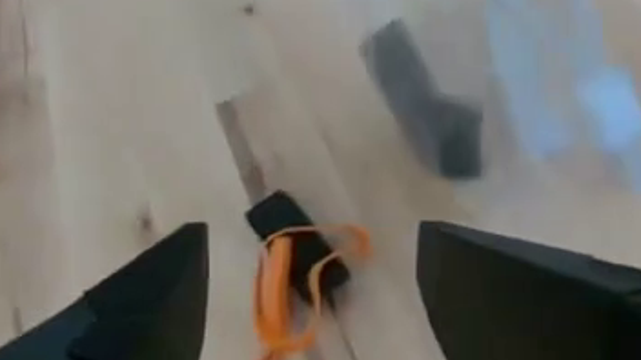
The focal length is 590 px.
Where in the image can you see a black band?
[299,250]

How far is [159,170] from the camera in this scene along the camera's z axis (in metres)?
0.292

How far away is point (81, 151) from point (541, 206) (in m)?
0.226

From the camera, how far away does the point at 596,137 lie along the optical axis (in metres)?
0.277

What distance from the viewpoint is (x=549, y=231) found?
0.847 ft

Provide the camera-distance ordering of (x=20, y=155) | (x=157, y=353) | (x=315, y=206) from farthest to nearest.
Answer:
(x=20, y=155) → (x=315, y=206) → (x=157, y=353)

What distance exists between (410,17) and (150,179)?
6.45 inches

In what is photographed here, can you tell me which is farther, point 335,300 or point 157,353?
point 335,300

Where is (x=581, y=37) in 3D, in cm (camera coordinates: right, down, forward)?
(12.9, -7.2, 30.5)

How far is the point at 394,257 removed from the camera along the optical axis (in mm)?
259

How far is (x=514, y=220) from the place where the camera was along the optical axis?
262 millimetres

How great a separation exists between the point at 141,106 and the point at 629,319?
0.285m

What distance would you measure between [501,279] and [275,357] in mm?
175

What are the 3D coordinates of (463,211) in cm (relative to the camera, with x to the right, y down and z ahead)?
(6.1, 1.3, 26.6)

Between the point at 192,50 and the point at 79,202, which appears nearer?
the point at 79,202

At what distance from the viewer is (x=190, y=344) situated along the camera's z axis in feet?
0.289

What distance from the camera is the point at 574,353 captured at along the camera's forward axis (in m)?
0.069

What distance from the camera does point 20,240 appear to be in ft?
0.917
